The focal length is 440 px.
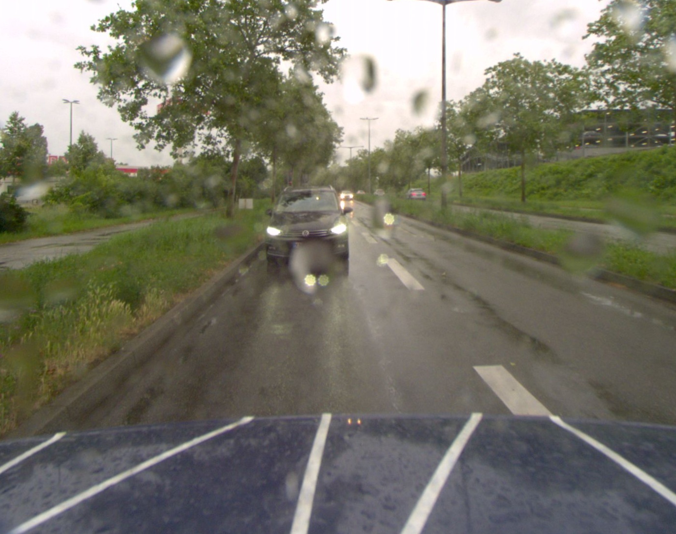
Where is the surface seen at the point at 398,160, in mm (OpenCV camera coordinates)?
(10294, -18362, 75216)

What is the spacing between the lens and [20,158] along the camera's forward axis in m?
26.1

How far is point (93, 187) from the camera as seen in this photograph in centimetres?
2130

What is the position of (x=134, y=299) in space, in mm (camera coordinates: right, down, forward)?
(-2393, 363, 5279)

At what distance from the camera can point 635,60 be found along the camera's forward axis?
59.8ft

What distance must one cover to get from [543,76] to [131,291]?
31.5m

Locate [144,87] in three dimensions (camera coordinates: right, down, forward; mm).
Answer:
(-7199, -6575, 15415)

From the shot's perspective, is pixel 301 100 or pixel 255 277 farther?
pixel 301 100

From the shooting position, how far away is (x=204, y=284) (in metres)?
7.54

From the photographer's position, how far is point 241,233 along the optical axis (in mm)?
11969

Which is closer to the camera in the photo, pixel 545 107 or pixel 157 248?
pixel 157 248

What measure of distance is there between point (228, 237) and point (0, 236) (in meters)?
8.98

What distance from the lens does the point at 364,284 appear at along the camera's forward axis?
8.00 m

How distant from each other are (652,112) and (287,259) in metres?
21.2

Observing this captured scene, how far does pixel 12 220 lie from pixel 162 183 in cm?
1511

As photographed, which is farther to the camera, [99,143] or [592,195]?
[592,195]

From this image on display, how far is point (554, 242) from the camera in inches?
402

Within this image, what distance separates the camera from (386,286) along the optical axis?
7.73m

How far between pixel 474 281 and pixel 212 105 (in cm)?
1132

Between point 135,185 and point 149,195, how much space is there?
3.45ft

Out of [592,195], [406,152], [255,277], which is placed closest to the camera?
[255,277]

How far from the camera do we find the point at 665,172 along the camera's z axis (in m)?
36.5

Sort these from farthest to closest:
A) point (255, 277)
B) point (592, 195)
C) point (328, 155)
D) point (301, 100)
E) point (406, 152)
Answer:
point (406, 152) → point (328, 155) → point (592, 195) → point (301, 100) → point (255, 277)
